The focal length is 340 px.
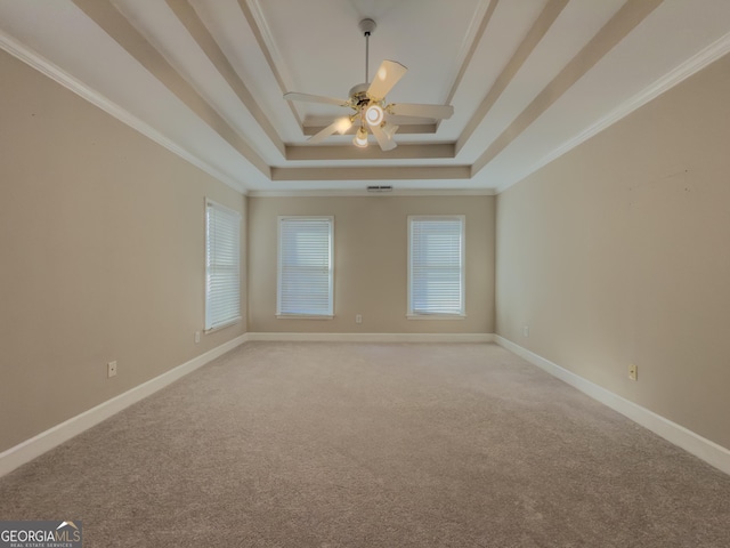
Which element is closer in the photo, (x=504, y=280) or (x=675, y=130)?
(x=675, y=130)

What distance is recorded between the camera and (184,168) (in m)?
3.65

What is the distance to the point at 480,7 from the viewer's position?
2180mm

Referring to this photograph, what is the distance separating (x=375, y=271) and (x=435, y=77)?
3012 mm

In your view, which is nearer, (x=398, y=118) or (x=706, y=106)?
(x=706, y=106)

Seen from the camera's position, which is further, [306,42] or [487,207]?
[487,207]

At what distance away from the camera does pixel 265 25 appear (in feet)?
7.62

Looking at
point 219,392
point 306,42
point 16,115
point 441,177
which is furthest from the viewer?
point 441,177

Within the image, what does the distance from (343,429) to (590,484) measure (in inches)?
57.8

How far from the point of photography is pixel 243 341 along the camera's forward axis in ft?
17.3

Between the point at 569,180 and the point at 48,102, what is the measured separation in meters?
4.27

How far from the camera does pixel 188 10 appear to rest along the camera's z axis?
2.04 meters

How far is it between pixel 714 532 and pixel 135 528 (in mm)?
2498

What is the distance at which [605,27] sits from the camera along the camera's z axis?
2.02m

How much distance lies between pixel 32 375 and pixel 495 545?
2672 mm

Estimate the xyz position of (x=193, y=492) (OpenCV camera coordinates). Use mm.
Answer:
(-861, 1095, 1688)

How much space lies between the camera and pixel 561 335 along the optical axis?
11.8ft

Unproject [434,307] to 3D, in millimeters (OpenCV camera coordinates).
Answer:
(1119, 546, 5457)

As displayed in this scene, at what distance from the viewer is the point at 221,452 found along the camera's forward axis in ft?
6.81

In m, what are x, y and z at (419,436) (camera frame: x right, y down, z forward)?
(0.37, 1.11, 2.29)

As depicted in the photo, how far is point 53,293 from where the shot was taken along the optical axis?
217 cm

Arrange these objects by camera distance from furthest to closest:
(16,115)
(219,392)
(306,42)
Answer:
(219,392) > (306,42) > (16,115)

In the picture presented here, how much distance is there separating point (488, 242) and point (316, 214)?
2.80 meters
